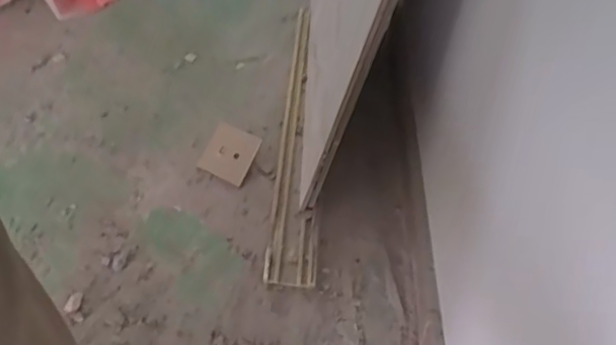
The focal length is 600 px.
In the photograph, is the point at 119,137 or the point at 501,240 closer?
the point at 119,137

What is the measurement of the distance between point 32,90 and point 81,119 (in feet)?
0.498

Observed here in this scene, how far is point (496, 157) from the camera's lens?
1.151 metres

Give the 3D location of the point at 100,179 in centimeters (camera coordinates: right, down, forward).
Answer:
(-34.9, 1.2, 100.8)

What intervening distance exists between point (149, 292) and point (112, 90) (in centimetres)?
50.2

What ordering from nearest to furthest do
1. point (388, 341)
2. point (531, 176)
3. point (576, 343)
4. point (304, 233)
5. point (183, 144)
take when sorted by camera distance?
1. point (388, 341)
2. point (304, 233)
3. point (183, 144)
4. point (531, 176)
5. point (576, 343)

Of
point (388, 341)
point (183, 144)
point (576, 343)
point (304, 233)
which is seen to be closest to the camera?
point (388, 341)

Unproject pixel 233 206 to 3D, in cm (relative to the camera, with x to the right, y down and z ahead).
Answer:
(-12.1, 5.6, 97.1)

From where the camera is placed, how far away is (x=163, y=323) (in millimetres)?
822

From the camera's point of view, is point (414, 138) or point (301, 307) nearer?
point (301, 307)

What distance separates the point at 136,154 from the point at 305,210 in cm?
31.7

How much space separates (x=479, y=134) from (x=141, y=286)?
0.669 m

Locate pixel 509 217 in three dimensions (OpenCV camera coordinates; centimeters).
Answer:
(44.2, 9.8, 131.3)

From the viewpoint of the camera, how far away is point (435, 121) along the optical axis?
123.6 cm

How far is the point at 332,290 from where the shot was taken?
85.9cm

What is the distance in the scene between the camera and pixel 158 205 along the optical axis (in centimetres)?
96.5

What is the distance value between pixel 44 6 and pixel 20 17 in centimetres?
5.5

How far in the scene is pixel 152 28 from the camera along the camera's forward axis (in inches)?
55.10

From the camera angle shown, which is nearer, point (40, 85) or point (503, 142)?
point (503, 142)

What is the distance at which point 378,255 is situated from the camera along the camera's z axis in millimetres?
915

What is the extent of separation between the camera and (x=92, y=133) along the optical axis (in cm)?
111.4

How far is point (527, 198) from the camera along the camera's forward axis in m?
1.229

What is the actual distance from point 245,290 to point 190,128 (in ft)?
1.141
